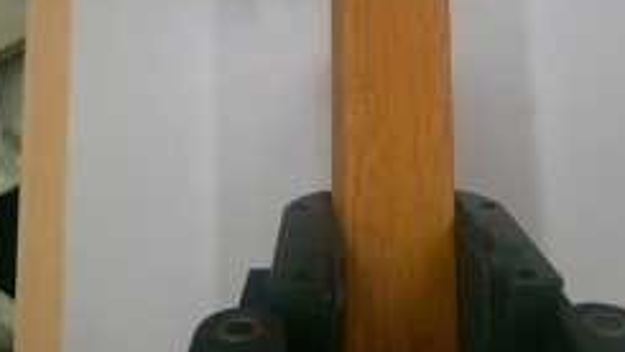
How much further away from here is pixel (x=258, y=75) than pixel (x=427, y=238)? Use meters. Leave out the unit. 0.146
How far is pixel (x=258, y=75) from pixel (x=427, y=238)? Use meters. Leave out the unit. 0.160
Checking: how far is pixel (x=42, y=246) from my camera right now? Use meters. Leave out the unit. 0.246
